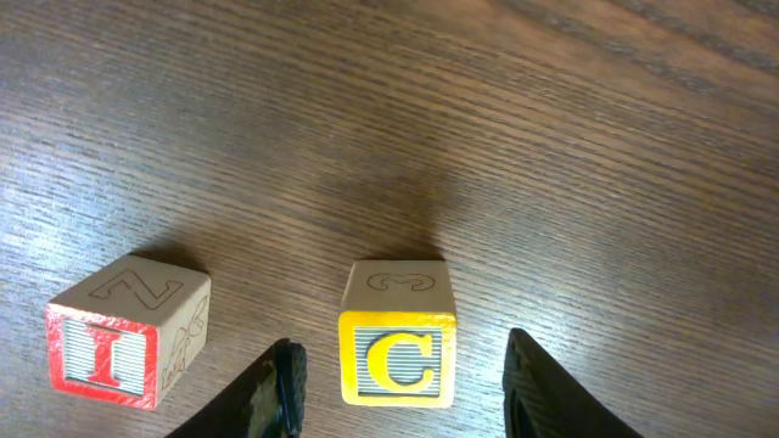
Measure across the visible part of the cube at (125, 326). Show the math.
True size ≈ 4.2 cm
Edge pixels: (109, 400), (140, 258)
Size in the image = √((140 − 109)² + (400 − 258)²) = 145 px
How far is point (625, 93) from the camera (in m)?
0.107
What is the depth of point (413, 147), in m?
0.115
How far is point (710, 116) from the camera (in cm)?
10.8
